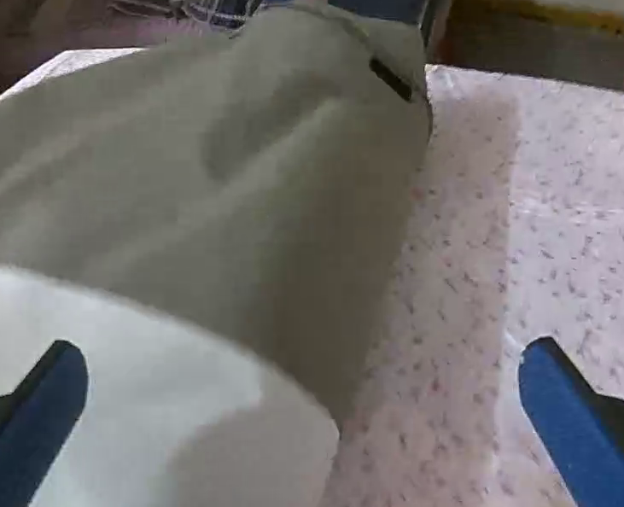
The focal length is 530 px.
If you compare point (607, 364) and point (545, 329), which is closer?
point (607, 364)

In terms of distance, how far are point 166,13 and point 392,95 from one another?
126.0 cm

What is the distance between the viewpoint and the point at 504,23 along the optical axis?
2.18 meters

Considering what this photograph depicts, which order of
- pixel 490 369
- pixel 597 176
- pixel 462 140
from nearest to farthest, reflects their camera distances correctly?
1. pixel 490 369
2. pixel 597 176
3. pixel 462 140

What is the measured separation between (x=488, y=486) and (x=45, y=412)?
15.3cm

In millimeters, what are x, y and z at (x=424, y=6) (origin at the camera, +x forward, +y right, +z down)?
(1132, 273, -582)

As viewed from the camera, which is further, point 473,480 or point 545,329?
point 545,329

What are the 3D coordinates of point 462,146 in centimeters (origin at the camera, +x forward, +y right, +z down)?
(34.9, 10.5, -7.3)

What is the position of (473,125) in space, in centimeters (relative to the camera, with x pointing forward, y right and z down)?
(36.6, 12.0, -9.3)

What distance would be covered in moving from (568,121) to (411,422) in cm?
27.0

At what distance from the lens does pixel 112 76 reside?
10.24 inches

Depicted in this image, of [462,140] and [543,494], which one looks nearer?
[543,494]

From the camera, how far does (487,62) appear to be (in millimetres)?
1908

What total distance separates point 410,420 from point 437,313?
6.1cm

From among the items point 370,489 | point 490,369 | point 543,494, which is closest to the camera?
point 543,494

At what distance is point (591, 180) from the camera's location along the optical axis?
0.30 meters

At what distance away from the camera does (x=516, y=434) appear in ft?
0.61

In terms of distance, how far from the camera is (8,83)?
5.495 feet

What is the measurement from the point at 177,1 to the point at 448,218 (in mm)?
1272

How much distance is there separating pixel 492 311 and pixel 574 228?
0.08 m

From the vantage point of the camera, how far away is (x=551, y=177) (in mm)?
312

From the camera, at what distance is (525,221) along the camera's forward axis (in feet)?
0.94

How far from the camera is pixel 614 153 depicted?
1.050 ft
